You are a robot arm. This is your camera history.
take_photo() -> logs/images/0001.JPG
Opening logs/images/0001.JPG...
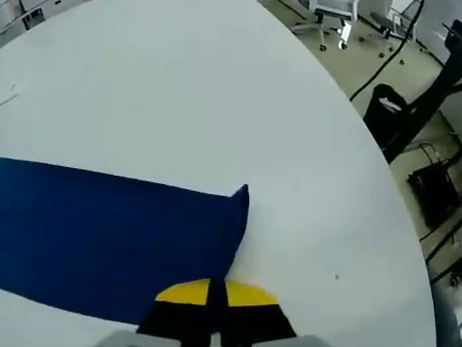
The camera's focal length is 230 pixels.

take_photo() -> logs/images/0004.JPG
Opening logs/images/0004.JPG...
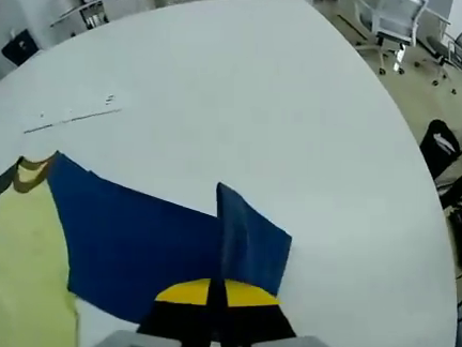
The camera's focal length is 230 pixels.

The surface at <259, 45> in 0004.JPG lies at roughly 398 mm from the camera.
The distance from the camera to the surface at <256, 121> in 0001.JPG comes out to 186 mm.
